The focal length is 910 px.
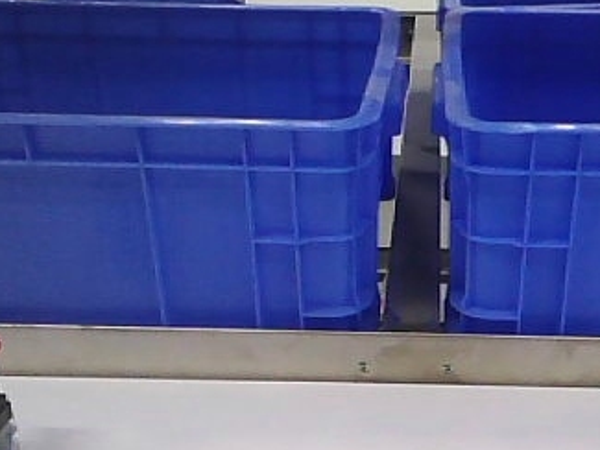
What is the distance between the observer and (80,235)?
1.989 ft

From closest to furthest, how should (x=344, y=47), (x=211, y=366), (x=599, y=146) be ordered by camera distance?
(x=599, y=146)
(x=211, y=366)
(x=344, y=47)

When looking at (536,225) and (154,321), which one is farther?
(154,321)

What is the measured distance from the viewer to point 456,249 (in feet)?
1.966

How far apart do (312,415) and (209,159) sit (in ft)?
0.559

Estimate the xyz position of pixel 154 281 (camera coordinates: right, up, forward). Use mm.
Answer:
(-95, -38, 613)

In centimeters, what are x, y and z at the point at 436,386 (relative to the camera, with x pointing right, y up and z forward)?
(9.0, -10.7, 59.3)

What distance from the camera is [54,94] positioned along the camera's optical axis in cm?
89.0

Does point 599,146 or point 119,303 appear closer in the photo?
point 599,146

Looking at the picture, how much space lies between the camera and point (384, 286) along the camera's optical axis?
657 mm

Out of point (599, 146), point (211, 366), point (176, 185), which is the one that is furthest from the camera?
point (211, 366)

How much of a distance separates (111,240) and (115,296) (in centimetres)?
4.2

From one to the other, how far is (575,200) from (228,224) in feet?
0.715

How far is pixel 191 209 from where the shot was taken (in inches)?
23.08

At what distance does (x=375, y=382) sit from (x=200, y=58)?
0.386m

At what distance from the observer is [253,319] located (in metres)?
0.615

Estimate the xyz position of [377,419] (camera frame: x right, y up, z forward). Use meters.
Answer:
(0.047, -0.120, 0.554)

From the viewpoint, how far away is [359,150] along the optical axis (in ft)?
1.836

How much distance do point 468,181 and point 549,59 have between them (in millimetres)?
309

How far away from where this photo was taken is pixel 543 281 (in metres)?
0.574

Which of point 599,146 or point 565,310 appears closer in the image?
point 599,146

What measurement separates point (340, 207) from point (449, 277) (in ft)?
0.331

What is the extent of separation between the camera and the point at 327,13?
82.8 centimetres
